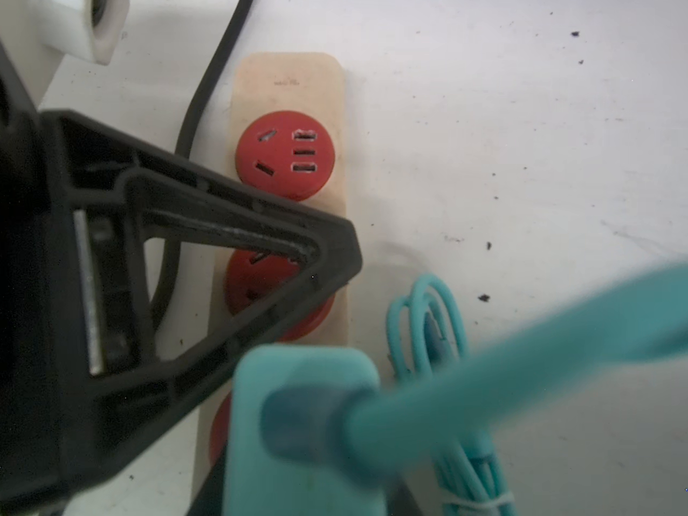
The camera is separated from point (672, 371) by 14.0 cm.
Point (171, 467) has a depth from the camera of 13.1 cm.
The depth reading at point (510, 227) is 15.7 cm.
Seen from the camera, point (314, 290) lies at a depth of 10.0 cm.
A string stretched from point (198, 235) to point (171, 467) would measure 9.0 cm.
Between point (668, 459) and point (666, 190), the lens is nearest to point (668, 459).
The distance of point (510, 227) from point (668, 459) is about 8.3 cm.
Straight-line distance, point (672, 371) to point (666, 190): 6.6 cm.
